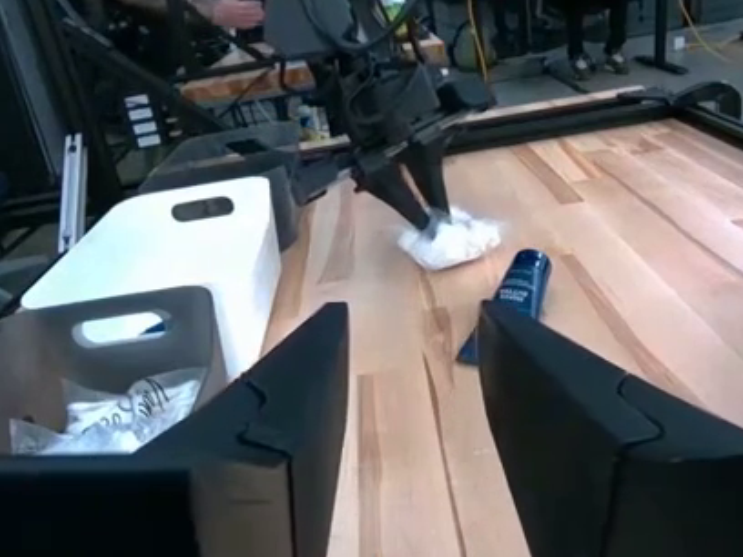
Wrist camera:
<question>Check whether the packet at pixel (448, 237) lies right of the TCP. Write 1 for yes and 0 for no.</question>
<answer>1</answer>
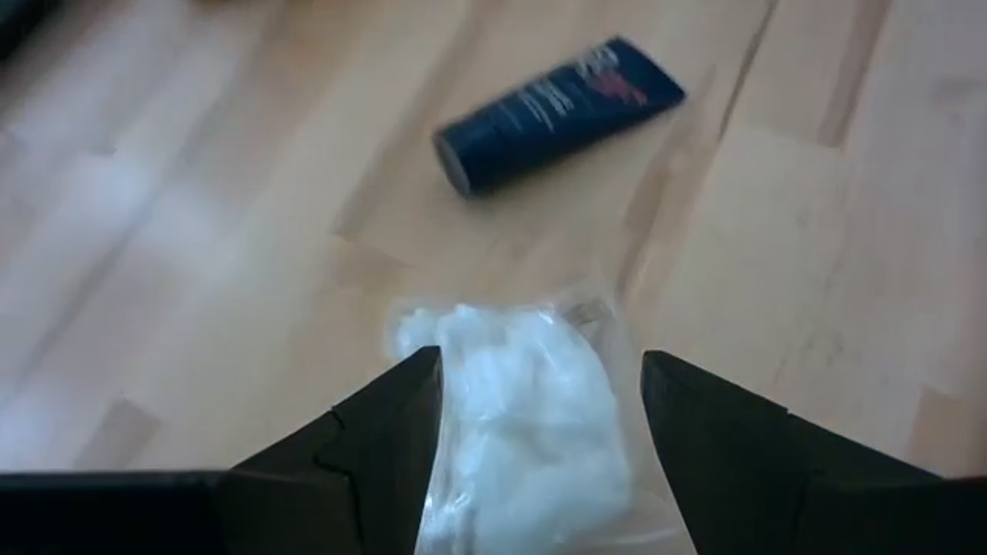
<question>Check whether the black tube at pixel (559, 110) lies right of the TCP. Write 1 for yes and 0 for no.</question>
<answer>1</answer>
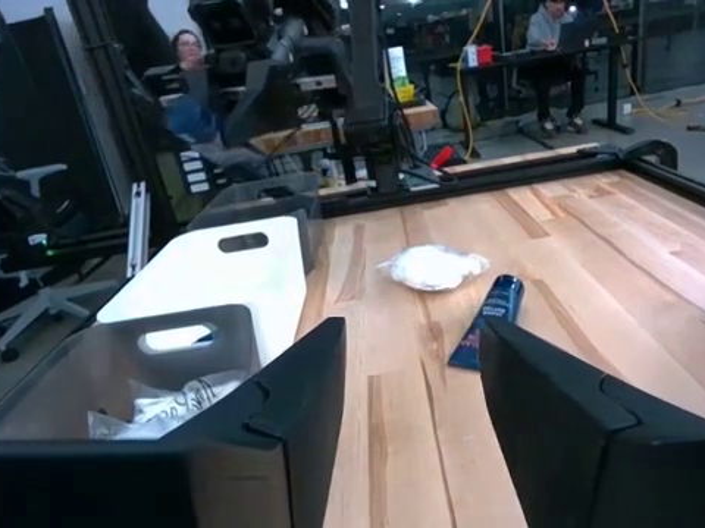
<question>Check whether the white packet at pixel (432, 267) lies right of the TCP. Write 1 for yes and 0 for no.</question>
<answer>1</answer>
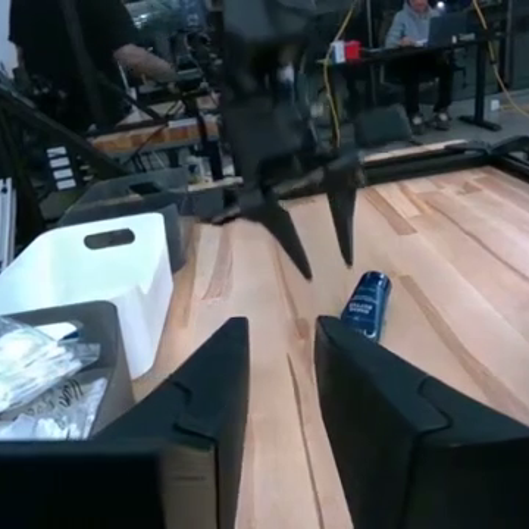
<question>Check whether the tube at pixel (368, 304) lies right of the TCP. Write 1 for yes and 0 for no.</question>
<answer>1</answer>
